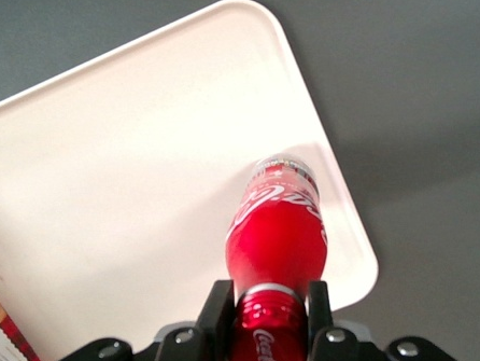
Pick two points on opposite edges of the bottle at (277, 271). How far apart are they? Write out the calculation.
Physical size ≈ 4.0 cm
Edge pixels: (228, 271), (322, 271)
Size in the image = 322 − 228 = 94 px
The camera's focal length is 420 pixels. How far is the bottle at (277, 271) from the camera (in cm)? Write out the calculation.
Distance = focal length × physical size ÷ size in the image = 420 × 4.0 ÷ 94 = 17.9 cm
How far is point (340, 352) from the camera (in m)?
0.101
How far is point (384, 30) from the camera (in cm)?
30.2
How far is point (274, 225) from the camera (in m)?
0.185
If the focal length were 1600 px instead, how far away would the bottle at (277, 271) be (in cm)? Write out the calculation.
Distance = focal length × physical size ÷ size in the image = 1600 × 4.0 ÷ 94 = 68.1 cm
